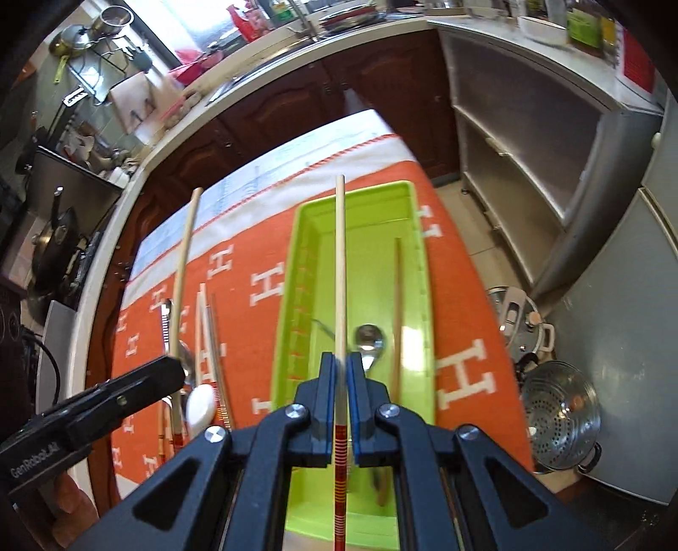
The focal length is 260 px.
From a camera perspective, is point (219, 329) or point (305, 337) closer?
point (305, 337)

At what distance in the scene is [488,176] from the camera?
2.288ft

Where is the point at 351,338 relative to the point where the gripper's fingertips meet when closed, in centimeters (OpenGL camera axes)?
(0.9, -0.4, -9.5)

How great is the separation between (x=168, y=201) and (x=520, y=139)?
113.4cm

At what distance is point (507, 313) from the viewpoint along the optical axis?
621mm

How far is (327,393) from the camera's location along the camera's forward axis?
0.288 ft

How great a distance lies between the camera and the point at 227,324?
290mm

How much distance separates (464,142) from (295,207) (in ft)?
2.58

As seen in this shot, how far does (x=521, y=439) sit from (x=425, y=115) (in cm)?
95.0

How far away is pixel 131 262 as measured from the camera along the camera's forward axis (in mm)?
585

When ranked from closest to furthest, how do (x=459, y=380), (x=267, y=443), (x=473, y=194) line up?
(x=267, y=443) → (x=459, y=380) → (x=473, y=194)

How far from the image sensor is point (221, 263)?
342 millimetres

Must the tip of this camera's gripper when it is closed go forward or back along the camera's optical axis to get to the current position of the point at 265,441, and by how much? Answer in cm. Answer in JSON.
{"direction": "back", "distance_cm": 6.6}

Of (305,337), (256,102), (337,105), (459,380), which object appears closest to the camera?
(459,380)

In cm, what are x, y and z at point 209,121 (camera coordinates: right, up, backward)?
(-41.1, 53.6, -61.1)

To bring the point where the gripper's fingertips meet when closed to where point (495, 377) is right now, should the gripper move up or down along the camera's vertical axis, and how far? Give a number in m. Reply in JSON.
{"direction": "down", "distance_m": 0.029}

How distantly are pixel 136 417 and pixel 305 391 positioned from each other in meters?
0.43

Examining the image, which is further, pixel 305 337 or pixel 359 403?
pixel 305 337

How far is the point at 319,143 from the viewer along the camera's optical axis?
390mm

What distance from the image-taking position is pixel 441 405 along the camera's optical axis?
17.3 cm

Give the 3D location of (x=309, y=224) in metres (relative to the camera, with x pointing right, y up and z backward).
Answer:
(-0.032, 0.070, -0.265)

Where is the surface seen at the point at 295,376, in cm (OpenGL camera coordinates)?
(-3.7, -7.0, -20.4)

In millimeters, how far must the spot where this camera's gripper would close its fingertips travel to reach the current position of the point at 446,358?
102

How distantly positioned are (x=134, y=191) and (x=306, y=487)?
930mm

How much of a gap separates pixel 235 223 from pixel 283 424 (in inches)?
14.28

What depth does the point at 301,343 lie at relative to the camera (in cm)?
22.1

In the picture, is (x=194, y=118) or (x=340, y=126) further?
(x=194, y=118)
